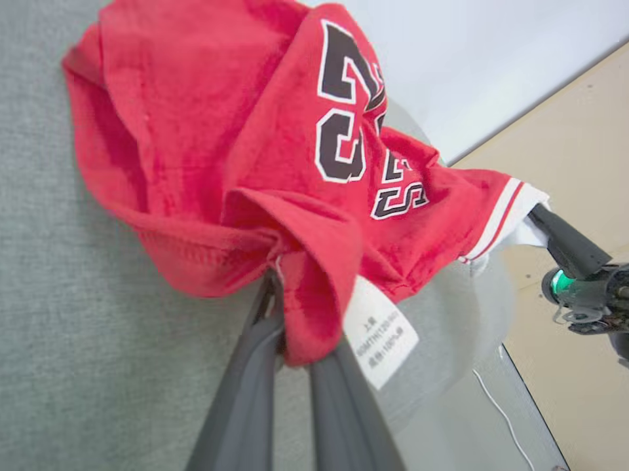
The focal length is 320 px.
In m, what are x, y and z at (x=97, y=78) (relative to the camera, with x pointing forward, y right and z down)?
(0.128, -0.094, -0.069)

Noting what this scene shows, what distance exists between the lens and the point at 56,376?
0.326ft

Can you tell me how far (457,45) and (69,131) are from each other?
1.083 meters

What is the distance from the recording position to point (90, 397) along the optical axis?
10.6cm

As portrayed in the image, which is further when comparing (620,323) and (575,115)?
(575,115)

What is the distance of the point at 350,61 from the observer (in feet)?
0.610

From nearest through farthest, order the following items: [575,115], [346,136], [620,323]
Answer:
[346,136] → [620,323] → [575,115]

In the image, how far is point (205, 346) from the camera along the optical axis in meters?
0.138

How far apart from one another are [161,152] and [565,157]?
153.9 centimetres

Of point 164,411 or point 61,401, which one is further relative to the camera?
point 164,411

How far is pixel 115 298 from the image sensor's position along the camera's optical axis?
0.117 metres

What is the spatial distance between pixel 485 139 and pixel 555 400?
1.128m

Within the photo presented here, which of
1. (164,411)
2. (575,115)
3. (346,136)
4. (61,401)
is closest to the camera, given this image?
(61,401)

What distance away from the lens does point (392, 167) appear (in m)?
0.255

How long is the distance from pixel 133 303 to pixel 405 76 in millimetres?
1054

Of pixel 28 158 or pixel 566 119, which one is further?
pixel 566 119

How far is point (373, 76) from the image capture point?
0.204 m

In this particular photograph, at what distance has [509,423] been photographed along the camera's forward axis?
3.602 ft

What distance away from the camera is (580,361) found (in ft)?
4.291

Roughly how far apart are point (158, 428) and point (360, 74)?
0.206m

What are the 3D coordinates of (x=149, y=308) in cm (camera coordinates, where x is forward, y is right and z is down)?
(12.5, -6.6, 3.0)

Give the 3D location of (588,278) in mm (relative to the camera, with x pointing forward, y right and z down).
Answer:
(280, 225, 35)

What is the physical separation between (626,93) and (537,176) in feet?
1.218
